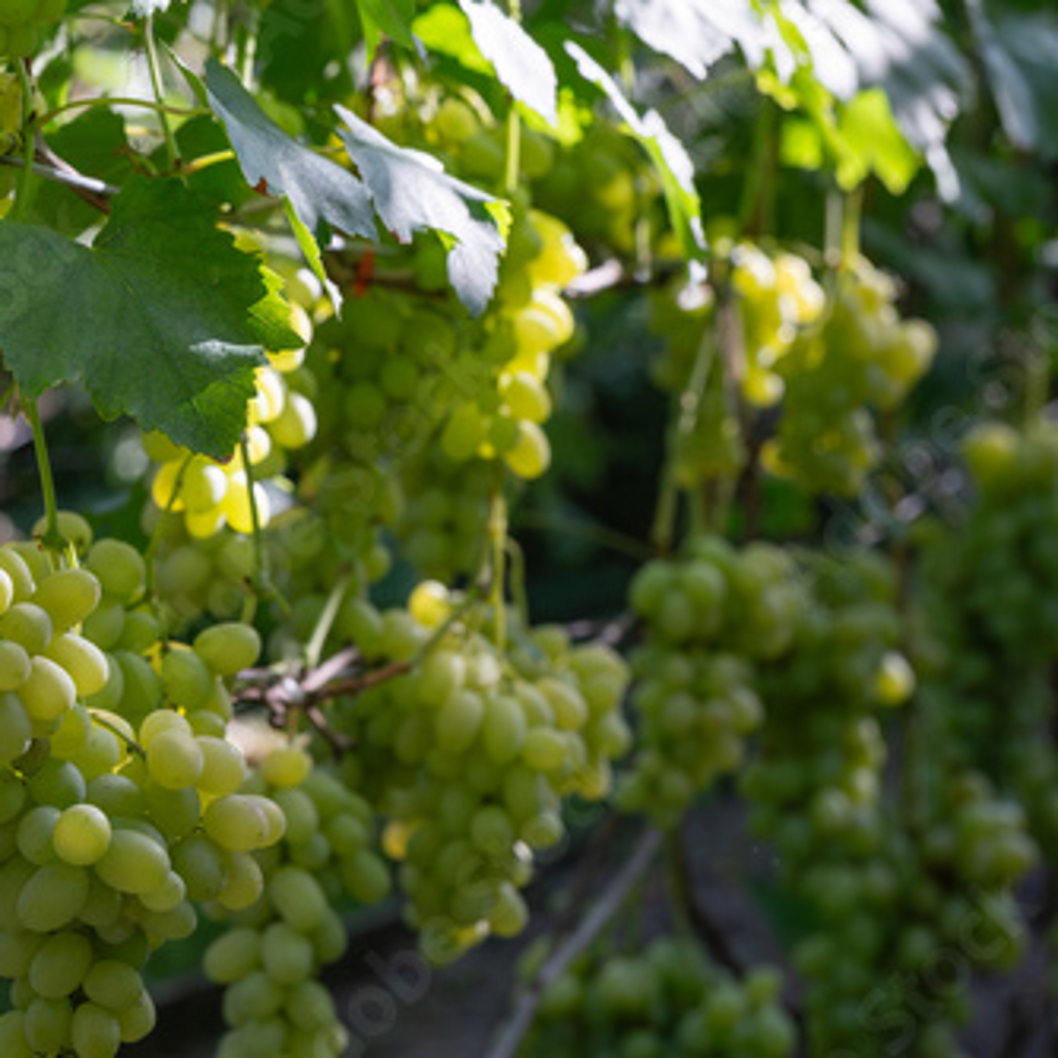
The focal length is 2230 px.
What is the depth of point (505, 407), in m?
1.080
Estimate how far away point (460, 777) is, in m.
1.101
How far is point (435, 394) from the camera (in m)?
1.060
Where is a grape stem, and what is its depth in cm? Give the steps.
Position in the image: (156, 96)
Opposite edges: (147, 17), (172, 166)
Span in pixels = √((172 - 147)² + (166 - 17)²) = 151 px
Real span ≈ 5.7 cm
Distance = focal length × real span / span in pixels = 2230 × 5.7 / 151 = 84.2 cm
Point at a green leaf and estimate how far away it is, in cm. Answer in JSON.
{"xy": [137, 315], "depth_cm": 78.5}
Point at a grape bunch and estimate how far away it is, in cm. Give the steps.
Position in the image: (476, 764)
Opposite edges: (438, 961), (495, 647)
Span in pixels = √((495 - 438)² + (961 - 647)²) = 319 px
Real span ≈ 15.6 cm
Distance = focal length × real span / span in pixels = 2230 × 15.6 / 319 = 109.1 cm
